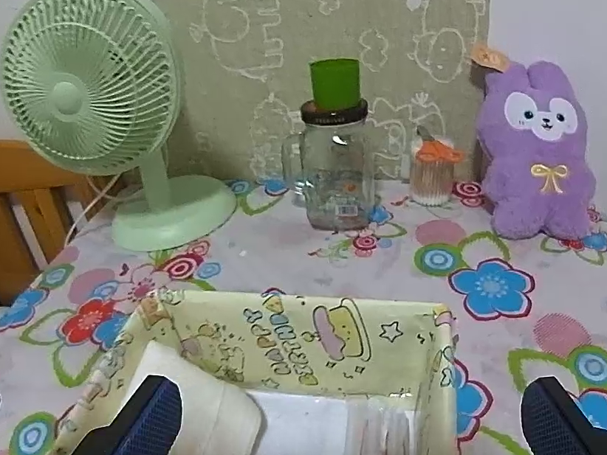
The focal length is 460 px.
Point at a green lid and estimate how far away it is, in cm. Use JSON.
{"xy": [335, 76], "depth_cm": 42.9}
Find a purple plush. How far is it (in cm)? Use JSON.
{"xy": [532, 125], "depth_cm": 46.1}
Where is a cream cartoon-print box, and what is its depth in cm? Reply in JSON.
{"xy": [261, 342], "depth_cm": 28.5}
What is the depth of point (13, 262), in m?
0.766
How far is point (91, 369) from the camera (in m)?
0.350
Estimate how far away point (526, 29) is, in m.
0.487
